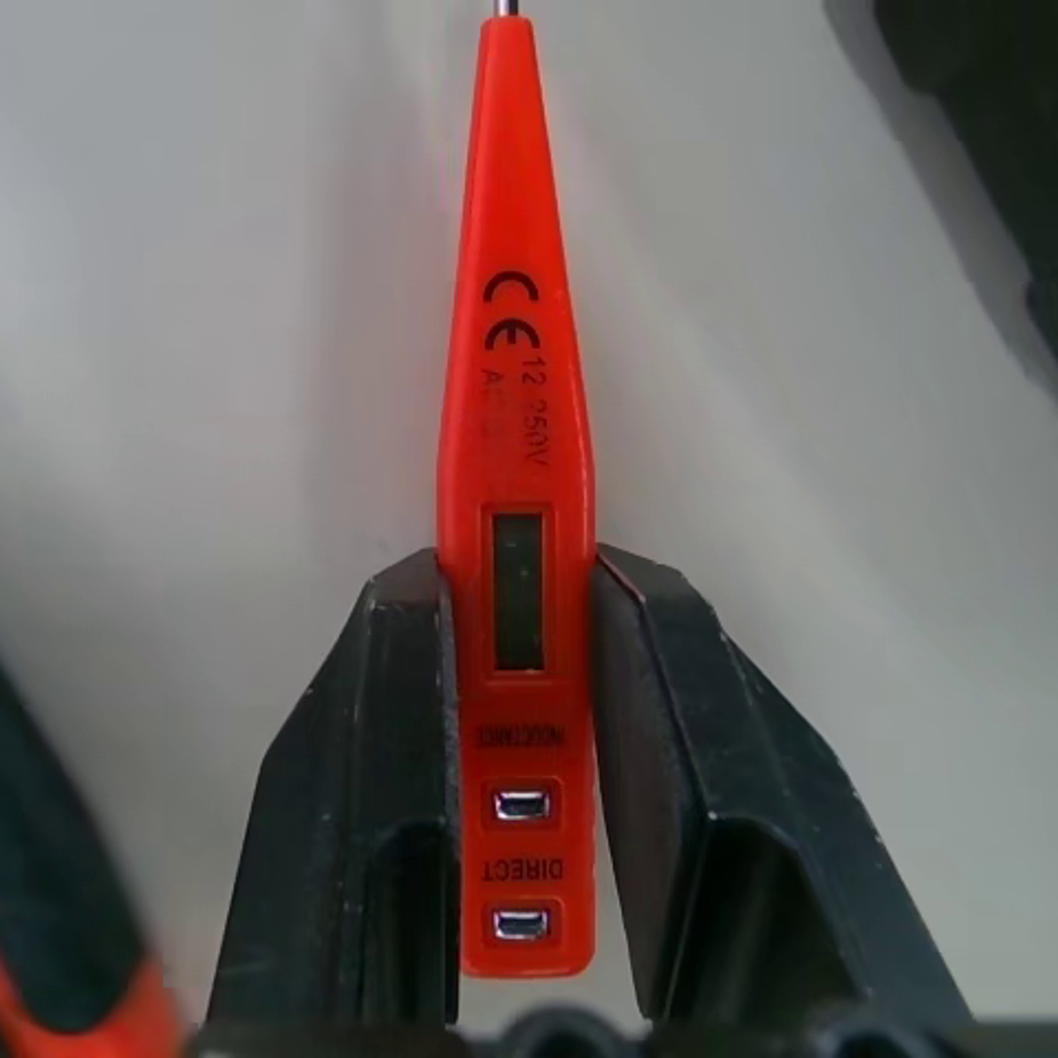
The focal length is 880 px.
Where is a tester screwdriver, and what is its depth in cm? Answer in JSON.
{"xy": [512, 441], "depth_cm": 8.7}
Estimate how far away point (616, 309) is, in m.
0.099
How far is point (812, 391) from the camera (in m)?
0.103
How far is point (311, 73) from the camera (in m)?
0.097
